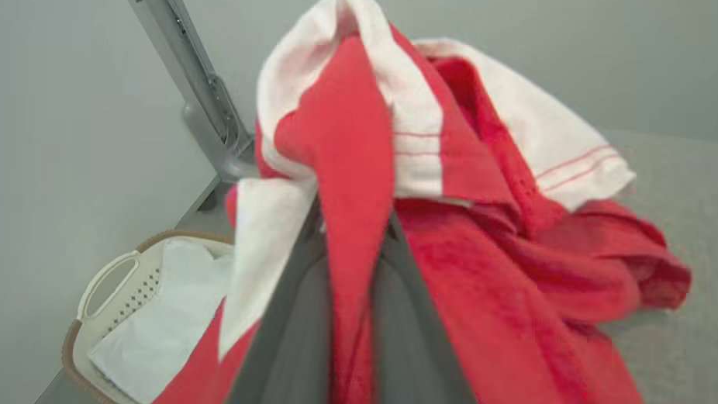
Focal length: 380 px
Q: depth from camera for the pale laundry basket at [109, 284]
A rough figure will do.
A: It's roughly 57cm from the lens.
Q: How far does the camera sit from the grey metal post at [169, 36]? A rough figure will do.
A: I'd estimate 60cm.
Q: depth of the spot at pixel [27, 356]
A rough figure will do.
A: I'd estimate 50cm.
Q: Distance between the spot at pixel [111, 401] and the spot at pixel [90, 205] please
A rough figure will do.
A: I get 27cm.
